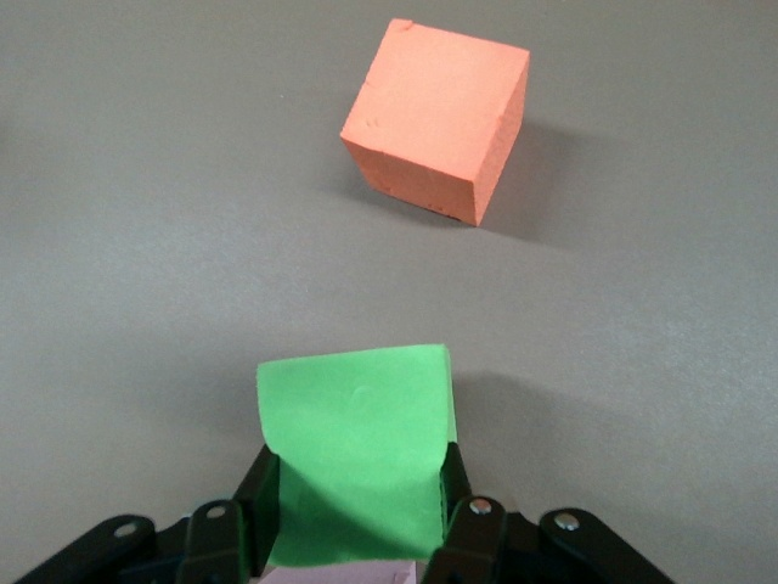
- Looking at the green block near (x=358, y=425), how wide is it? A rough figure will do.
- About 5 cm across.
